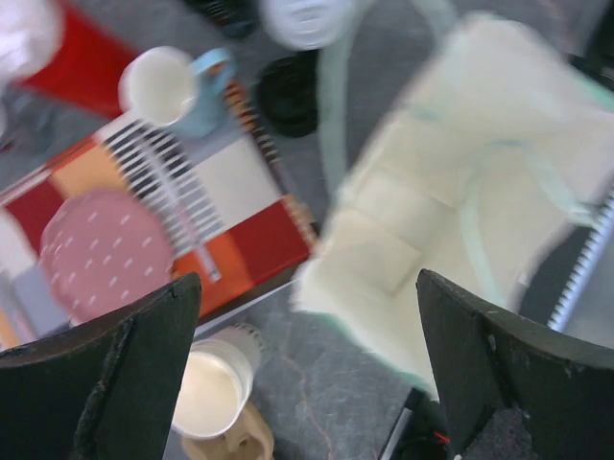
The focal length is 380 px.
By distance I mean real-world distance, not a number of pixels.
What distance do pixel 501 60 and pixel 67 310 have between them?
1.935ft

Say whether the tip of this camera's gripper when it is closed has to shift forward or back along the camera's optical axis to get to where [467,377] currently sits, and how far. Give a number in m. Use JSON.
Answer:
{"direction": "back", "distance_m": 0.050}

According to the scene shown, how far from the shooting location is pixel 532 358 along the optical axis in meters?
0.069

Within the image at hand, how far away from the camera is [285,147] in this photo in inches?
19.68

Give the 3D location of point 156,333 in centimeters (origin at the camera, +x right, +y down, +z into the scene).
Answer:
(-4.5, 2.9, 10.7)

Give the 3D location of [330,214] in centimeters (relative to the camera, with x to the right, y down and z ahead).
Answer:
(2.4, -2.3, 49.7)

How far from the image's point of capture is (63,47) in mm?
371

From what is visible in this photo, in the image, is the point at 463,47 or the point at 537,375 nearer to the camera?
the point at 537,375

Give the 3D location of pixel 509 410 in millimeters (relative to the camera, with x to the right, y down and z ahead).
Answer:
(41, 37, 78)

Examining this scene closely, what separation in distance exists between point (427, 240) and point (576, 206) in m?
0.238

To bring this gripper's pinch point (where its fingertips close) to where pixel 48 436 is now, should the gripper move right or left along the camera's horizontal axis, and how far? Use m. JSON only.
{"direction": "left", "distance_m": 0.045}

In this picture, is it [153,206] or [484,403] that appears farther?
[153,206]

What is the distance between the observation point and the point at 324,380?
1.668ft

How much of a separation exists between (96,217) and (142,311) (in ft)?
1.634

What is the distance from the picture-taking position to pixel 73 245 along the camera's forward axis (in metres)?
0.531

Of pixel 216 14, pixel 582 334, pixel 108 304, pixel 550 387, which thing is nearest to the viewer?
pixel 550 387

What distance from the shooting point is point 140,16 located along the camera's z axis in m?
0.515

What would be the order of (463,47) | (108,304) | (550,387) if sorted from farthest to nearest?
(108,304) > (463,47) > (550,387)

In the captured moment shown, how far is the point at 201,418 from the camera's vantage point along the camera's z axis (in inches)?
15.14

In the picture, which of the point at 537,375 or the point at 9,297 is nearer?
the point at 537,375

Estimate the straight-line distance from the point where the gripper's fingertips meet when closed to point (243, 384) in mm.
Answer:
281

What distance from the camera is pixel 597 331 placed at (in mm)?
460

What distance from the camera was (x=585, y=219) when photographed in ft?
1.495

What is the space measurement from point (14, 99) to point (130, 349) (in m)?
0.585

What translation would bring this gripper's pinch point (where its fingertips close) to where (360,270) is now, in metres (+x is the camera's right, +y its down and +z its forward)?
(0.064, 0.033, 0.346)

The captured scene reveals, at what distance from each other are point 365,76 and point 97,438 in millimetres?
485

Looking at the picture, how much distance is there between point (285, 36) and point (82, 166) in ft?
1.131
